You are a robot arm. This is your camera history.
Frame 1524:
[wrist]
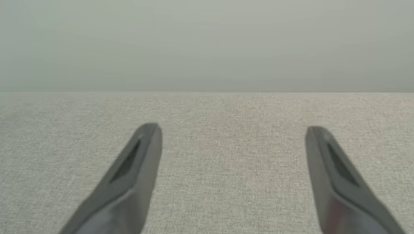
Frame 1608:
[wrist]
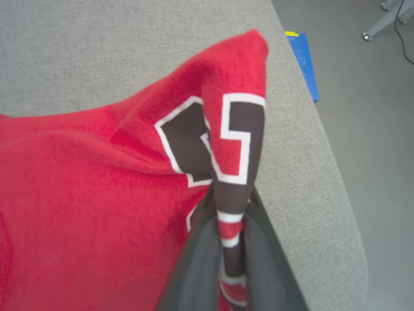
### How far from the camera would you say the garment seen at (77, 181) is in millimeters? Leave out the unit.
154

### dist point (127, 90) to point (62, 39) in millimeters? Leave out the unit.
76

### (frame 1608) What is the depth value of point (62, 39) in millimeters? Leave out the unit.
194

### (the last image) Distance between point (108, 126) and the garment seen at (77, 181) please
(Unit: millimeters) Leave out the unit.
45

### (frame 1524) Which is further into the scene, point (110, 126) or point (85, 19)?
point (85, 19)

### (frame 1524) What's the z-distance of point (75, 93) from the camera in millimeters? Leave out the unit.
545

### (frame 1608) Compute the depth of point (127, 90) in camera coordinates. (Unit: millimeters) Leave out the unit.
189

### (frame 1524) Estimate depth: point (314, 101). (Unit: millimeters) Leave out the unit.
484

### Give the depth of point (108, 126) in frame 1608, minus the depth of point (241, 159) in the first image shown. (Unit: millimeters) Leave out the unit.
-209

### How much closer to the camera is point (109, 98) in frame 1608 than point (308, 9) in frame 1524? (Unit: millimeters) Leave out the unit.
441

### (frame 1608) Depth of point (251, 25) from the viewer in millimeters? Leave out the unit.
231

